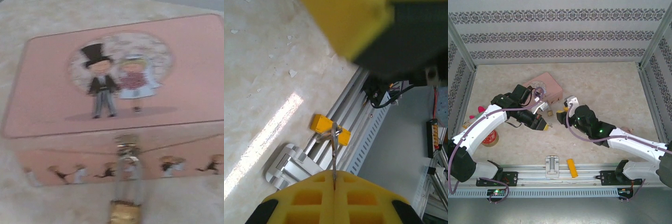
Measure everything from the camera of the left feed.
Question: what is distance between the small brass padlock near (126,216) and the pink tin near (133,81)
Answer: Approximately 13.4 cm.

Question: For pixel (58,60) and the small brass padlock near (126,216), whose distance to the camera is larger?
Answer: Pixel (58,60).

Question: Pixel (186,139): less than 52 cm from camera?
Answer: Yes.

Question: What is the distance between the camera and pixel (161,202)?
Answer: Approximately 31.9 cm.

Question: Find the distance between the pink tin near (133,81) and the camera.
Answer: Approximately 32.6 cm.

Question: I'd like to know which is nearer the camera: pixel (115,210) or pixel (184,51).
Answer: Pixel (115,210).

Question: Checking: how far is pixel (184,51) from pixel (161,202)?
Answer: Approximately 16.2 cm.

